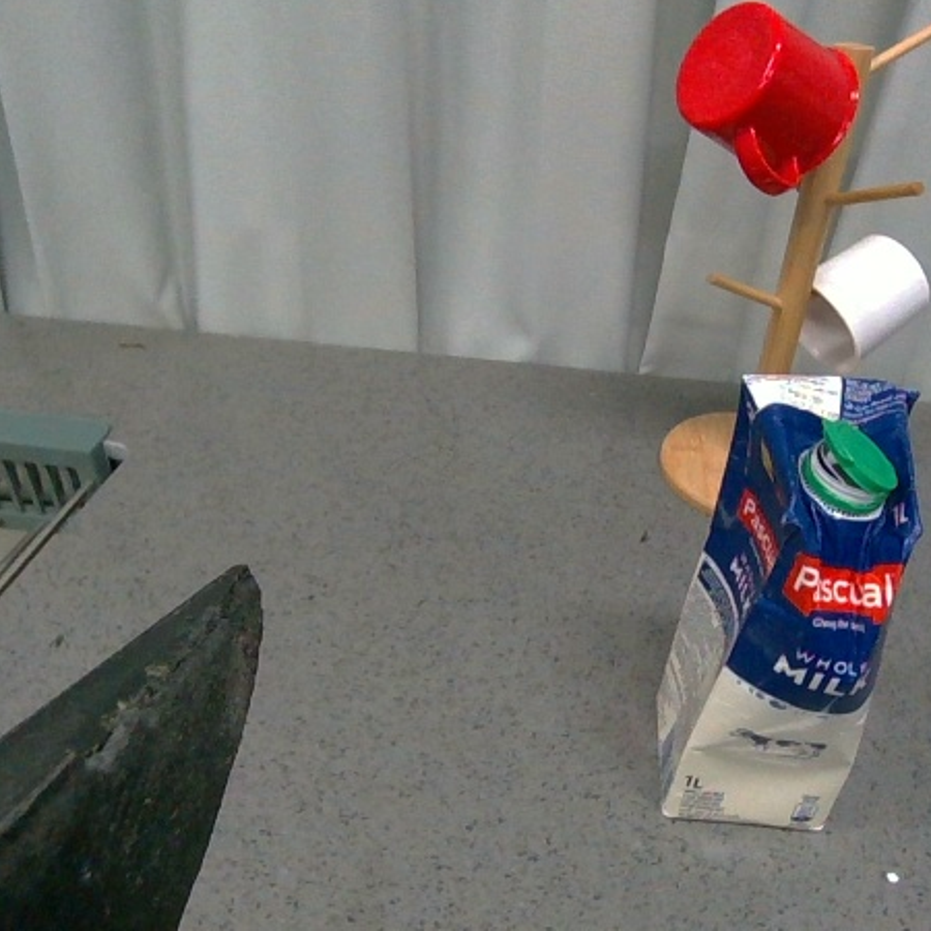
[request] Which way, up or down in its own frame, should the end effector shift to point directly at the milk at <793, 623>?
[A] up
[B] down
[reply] B
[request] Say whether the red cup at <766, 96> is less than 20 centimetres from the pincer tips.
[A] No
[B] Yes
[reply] A
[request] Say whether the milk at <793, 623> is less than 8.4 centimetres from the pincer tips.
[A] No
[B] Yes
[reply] A
